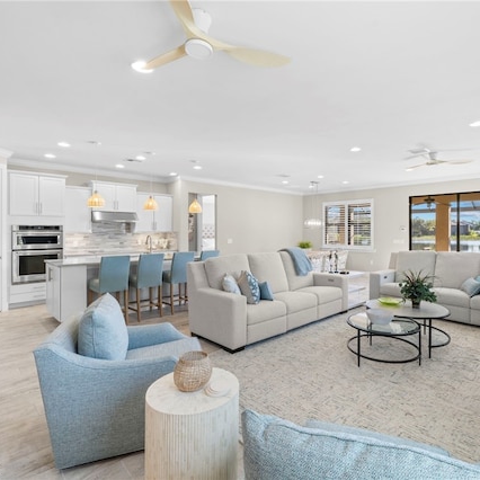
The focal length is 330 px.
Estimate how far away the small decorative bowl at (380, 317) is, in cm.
316.0
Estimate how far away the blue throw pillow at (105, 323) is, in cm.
189.6
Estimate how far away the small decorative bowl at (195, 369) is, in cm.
147.2
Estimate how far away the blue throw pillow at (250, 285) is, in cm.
382.2
